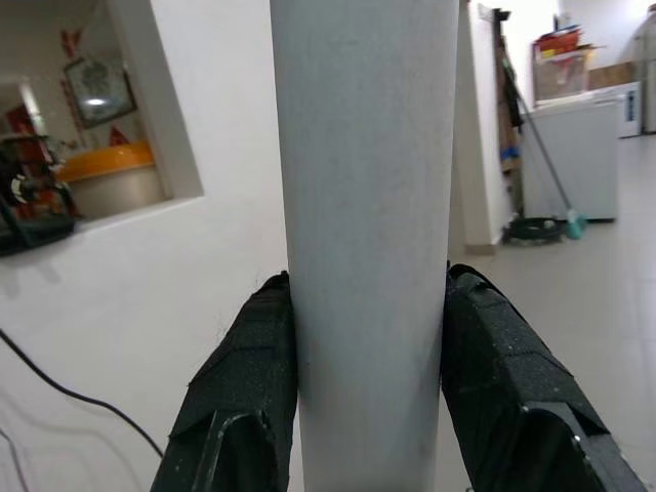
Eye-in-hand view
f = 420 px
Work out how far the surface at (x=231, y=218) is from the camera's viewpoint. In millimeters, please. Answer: approx. 831mm
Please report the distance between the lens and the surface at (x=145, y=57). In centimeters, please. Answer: approx. 76.0cm
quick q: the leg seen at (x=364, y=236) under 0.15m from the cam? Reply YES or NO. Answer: YES
